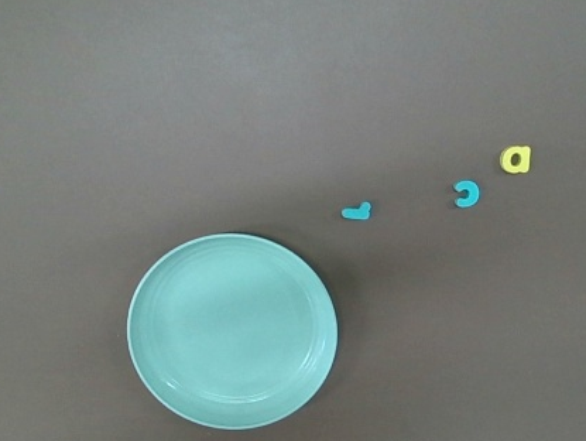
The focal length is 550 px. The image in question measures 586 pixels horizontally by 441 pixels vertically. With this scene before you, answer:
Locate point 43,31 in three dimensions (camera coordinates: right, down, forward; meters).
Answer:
(-0.218, -0.164, 0.478)

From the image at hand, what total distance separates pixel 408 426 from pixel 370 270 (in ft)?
0.57

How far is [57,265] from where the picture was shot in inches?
20.43

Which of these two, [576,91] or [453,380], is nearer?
[576,91]

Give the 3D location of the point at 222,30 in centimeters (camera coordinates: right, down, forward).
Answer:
(-6.2, -16.5, 48.3)

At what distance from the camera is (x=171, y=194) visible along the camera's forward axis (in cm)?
50.9

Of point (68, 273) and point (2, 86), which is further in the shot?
point (68, 273)

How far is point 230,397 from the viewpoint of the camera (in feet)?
1.77

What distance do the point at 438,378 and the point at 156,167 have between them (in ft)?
1.14

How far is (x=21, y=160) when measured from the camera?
1.636ft

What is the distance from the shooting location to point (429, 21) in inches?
19.15

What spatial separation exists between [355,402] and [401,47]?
0.35m

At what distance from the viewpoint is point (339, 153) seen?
506 mm

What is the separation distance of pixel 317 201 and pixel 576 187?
24.4 cm

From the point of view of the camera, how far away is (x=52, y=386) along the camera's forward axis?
0.54 metres

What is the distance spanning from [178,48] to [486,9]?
0.884 feet

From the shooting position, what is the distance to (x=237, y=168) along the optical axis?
507 millimetres

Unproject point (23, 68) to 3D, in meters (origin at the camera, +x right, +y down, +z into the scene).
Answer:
(-0.239, -0.134, 0.484)

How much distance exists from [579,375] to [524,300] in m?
0.10

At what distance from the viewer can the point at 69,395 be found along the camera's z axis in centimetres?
54.5

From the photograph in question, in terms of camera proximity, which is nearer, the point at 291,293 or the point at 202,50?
the point at 202,50
